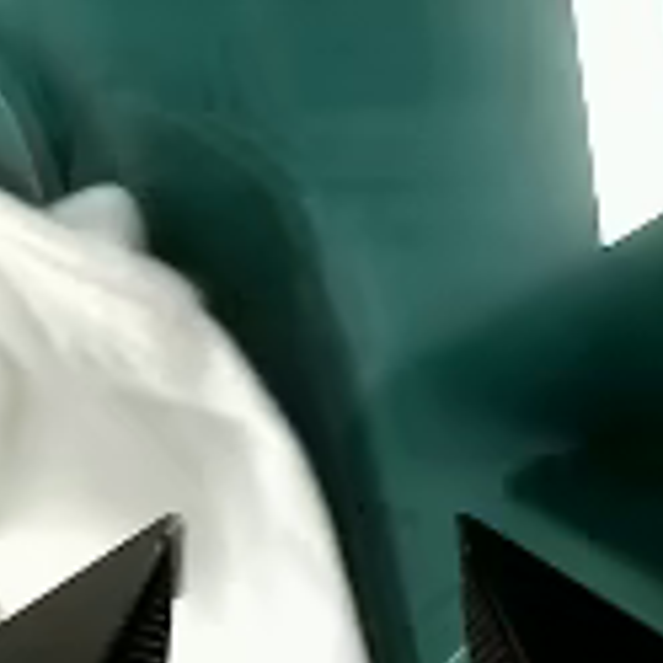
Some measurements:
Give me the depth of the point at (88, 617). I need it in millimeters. 130 millimeters.
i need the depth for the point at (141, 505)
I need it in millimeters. Approximately 187 millimeters.
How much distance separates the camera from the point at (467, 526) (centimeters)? Around 16.1 centimeters.
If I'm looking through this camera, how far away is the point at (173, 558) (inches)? The camera is 6.3 inches from the point at (173, 558).
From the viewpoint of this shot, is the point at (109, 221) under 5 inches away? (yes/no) no
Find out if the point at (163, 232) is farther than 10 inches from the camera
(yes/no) no
